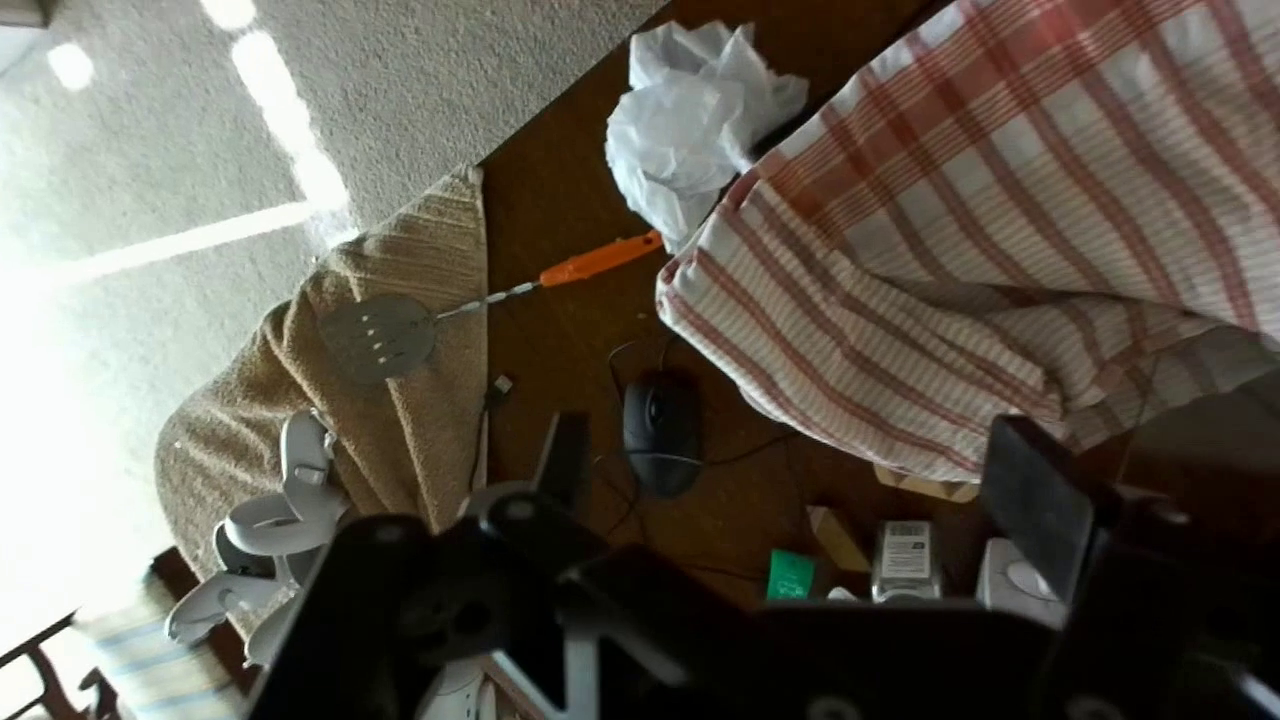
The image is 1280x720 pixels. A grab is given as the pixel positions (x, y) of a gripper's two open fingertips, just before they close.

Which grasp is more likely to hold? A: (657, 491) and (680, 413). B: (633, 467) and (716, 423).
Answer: B

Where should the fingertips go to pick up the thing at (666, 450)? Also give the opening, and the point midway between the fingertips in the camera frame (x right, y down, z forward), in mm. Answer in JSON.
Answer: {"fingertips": [[617, 438], [718, 442]], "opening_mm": 84, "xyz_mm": [17, 61, 578]}

